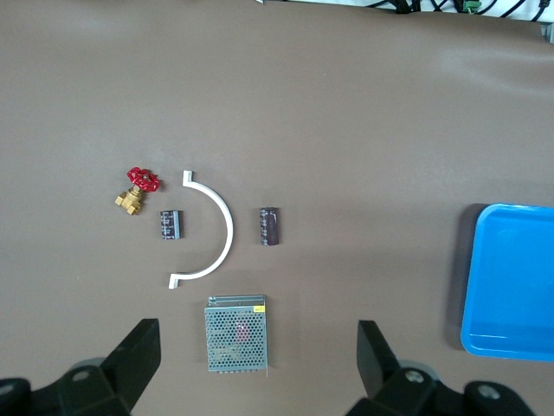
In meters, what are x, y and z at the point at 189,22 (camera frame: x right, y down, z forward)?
(-0.149, -0.309, 0.545)

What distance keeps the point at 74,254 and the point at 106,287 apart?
0.259ft

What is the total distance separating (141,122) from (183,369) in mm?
433

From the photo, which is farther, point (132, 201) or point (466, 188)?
point (466, 188)

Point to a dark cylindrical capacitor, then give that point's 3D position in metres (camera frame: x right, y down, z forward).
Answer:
(271, 224), at (-0.014, 0.021, 0.547)

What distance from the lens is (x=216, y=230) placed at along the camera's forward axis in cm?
57.3

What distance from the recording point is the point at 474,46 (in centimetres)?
56.1

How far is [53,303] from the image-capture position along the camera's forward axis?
0.575 metres

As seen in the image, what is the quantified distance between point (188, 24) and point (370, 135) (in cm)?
35.3

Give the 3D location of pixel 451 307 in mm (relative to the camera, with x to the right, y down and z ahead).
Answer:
(306, 170, 594)

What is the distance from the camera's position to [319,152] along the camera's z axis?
1.862ft

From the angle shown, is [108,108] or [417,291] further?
[417,291]

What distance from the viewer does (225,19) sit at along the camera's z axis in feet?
1.793

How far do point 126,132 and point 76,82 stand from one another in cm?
11.3

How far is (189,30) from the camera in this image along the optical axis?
0.546 meters

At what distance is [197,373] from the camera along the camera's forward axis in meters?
0.591

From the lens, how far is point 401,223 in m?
0.580
